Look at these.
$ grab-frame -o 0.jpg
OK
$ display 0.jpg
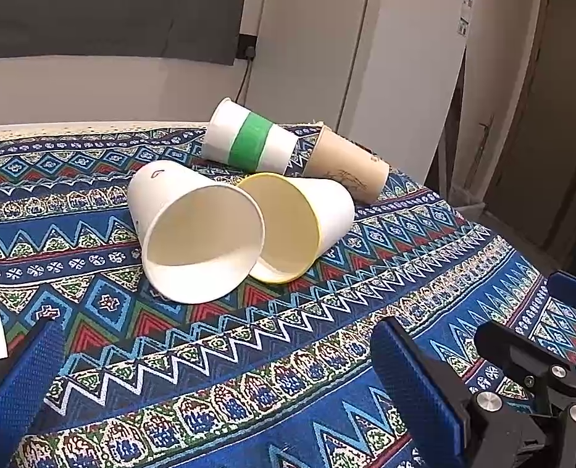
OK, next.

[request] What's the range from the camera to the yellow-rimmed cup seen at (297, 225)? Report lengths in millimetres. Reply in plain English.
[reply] Close to 238 millimeters.
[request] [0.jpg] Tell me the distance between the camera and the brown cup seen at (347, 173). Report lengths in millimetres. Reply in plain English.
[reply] The brown cup seen at (347, 173) sits about 399 millimeters away.
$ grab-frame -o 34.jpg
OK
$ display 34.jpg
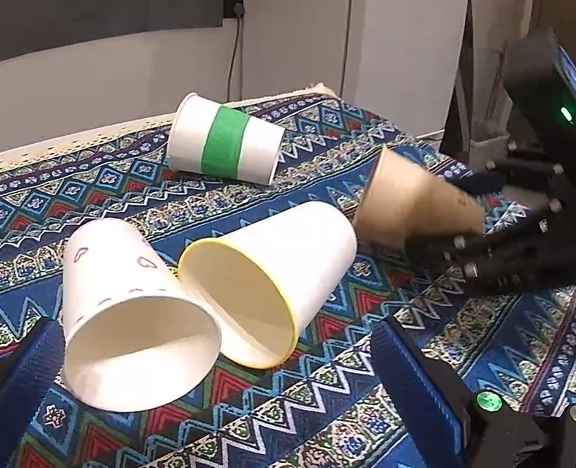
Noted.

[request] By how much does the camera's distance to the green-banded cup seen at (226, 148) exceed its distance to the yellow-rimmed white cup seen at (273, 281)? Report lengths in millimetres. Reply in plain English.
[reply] The gap is 147 millimeters.
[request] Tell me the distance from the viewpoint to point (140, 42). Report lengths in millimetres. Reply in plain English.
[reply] About 921 millimeters from the camera.
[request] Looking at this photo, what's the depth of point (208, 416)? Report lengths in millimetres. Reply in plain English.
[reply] Looks like 173 millimeters.
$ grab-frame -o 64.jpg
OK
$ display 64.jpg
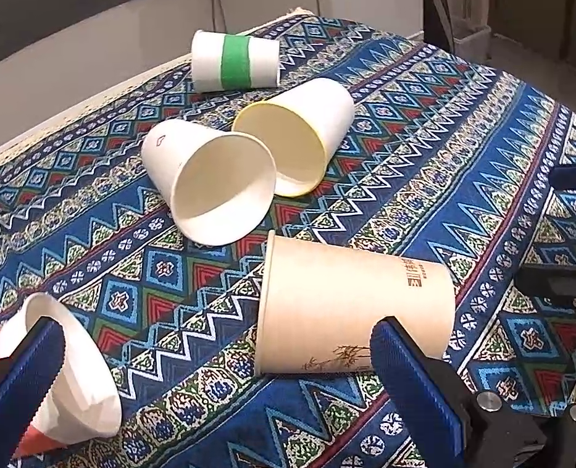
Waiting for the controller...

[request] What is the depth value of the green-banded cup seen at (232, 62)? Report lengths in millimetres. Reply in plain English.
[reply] 364 millimeters or so.
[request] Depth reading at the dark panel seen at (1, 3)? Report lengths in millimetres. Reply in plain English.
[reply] Somewhere near 650 millimeters.
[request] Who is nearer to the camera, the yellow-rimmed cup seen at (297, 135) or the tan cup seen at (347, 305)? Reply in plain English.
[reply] Pretty sure it's the tan cup.
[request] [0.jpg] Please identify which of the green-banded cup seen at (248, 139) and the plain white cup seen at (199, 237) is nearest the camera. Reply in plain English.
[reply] Looks like the plain white cup.
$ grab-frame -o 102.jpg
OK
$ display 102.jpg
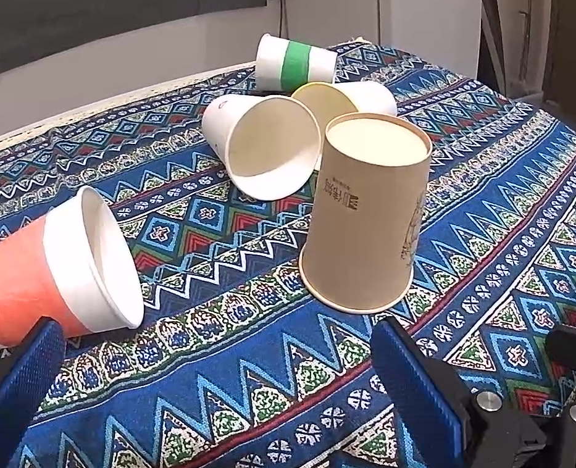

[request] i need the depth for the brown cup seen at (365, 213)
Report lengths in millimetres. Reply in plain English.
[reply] The camera is 166 millimeters from the brown cup seen at (365, 213).
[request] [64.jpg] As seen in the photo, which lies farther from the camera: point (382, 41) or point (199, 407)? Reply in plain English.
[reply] It's point (382, 41).
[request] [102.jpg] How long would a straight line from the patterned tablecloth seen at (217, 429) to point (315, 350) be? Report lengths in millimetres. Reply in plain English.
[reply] Somewhere around 62 millimeters.
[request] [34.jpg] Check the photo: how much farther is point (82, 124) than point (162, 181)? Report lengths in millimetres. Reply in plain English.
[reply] 627 millimeters, approximately.
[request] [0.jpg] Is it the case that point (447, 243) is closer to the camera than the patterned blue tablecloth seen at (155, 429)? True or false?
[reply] False.
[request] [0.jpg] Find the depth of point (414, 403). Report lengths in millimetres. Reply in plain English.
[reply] Roughly 88 millimeters.
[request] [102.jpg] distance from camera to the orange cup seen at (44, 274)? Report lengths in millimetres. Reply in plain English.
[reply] About 143 millimeters from the camera.
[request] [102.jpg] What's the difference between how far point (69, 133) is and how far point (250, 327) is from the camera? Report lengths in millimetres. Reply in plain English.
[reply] 201 millimeters more distance.
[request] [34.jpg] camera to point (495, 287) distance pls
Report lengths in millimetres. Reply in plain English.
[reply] 176 millimeters, roughly.
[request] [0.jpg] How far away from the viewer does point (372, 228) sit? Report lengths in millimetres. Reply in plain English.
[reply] I'd estimate 378 millimeters.
